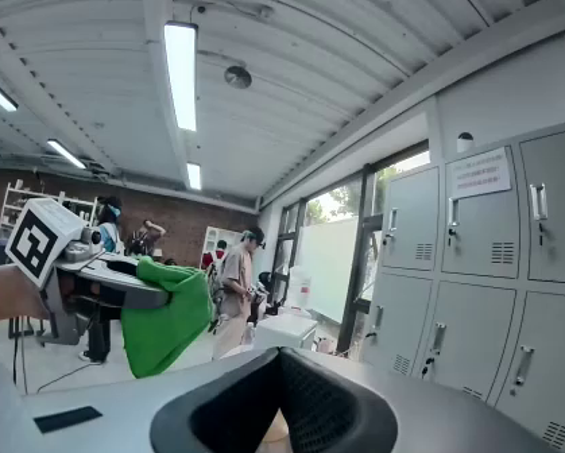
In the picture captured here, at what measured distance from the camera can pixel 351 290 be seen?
6.552 ft

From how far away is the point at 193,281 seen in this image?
21.6 cm

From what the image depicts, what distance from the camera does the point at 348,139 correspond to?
81.10 inches

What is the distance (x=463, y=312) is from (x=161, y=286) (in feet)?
2.654

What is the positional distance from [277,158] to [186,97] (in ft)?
5.920

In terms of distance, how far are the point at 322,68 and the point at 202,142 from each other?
6.831 feet

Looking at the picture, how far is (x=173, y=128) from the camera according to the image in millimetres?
2301

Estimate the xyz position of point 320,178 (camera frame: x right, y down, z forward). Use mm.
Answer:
(541, -696, 2905)

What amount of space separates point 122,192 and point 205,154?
2.937m

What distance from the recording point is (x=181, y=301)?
0.682 feet

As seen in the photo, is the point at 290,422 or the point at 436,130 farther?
the point at 436,130

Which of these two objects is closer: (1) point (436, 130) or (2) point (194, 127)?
(1) point (436, 130)

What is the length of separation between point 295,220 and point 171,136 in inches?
102.82

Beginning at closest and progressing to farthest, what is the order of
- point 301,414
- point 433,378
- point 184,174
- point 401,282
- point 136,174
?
point 301,414, point 433,378, point 401,282, point 184,174, point 136,174

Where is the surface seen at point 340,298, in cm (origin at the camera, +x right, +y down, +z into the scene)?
(70.8, 86.7, 231.2)

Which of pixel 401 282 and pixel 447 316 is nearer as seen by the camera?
pixel 447 316

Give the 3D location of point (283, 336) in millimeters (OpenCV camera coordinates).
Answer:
(7, 583, 984)

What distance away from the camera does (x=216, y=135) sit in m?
2.711

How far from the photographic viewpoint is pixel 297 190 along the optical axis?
3.571m

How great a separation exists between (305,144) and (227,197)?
2.846m

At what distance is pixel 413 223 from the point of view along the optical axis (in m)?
0.786

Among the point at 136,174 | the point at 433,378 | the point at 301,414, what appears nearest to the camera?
the point at 301,414

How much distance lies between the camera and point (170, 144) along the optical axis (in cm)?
306.5
